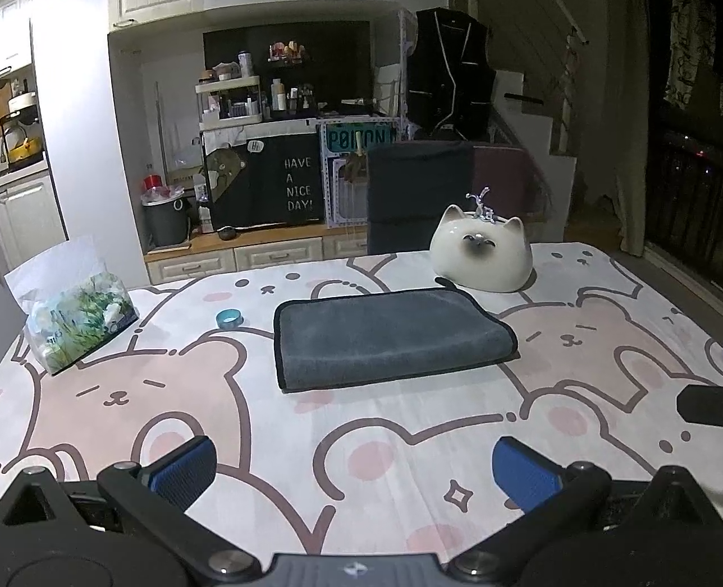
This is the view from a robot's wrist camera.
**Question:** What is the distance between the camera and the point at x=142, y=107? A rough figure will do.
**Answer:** Roughly 205 centimeters.

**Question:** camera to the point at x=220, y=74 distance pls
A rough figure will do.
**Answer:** 189 centimeters or so.

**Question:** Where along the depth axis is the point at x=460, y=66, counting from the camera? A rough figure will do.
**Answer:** Looks like 191 centimeters.

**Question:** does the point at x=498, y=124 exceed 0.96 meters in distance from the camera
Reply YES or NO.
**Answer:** YES

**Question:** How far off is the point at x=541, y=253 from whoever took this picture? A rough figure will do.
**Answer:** I'd estimate 81 centimeters.

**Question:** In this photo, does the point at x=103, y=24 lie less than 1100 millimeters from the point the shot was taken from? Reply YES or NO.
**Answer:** NO

